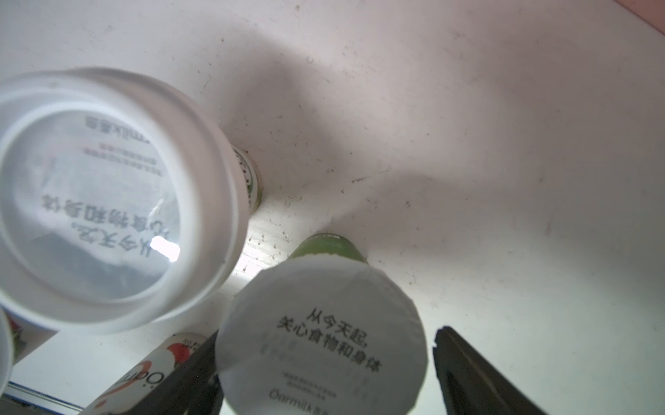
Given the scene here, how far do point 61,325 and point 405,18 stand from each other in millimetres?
175

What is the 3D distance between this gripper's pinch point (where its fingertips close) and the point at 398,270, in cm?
6.6

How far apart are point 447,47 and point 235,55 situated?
4.47 inches

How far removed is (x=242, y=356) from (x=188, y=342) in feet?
0.328

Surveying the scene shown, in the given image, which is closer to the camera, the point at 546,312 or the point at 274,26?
the point at 274,26

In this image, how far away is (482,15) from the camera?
0.407ft

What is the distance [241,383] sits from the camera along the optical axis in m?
0.070

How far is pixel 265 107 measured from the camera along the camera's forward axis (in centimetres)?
12.8

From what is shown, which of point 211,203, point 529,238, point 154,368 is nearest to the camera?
point 211,203

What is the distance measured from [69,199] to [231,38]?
0.100 meters

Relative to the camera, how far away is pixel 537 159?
0.137 metres

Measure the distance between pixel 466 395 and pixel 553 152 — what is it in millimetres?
139

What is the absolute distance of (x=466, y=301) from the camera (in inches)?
5.92

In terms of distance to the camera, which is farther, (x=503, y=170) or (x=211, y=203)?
(x=503, y=170)

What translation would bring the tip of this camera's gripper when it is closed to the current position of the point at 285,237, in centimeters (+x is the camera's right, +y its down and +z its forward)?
(-2.9, -3.3, 4.6)

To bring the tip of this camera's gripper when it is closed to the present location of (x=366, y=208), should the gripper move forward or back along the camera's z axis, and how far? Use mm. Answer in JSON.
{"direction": "forward", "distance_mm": 44}

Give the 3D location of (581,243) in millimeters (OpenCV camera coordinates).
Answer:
(157, 22, 146)

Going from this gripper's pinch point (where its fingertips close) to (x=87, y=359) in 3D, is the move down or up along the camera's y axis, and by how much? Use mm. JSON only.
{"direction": "down", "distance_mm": 42}

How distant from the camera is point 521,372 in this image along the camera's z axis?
16.0cm

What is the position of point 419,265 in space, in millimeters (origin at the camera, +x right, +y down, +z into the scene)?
(54, 35, 146)

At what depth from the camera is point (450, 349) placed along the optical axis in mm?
80

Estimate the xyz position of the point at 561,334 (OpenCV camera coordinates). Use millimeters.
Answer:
(154, 81, 156)

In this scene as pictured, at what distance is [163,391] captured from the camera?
0.213ft

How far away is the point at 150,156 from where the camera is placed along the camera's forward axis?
0.061 meters

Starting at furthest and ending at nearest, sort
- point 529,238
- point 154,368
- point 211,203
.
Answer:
point 529,238 > point 154,368 > point 211,203

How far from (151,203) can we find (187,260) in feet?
0.064

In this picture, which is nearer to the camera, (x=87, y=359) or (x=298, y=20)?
(x=298, y=20)
